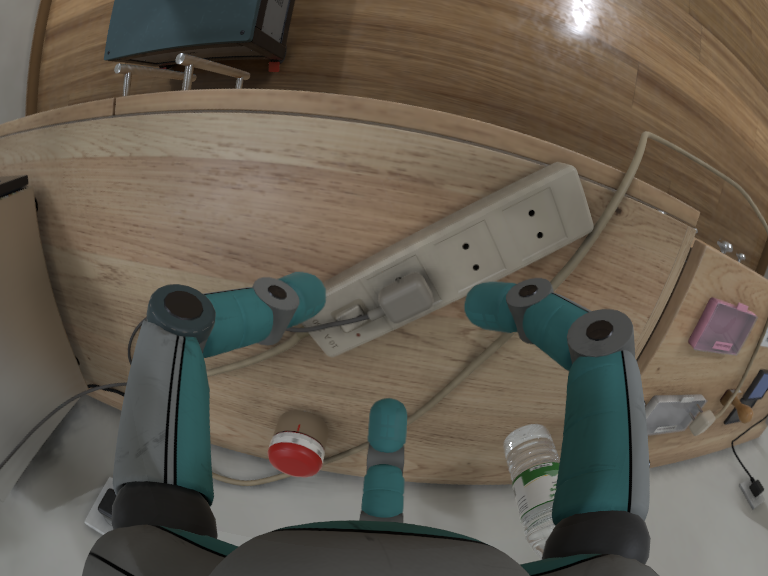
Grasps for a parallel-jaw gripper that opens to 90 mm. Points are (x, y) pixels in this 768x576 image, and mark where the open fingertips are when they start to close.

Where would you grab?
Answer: [[264, 432], [334, 452]]

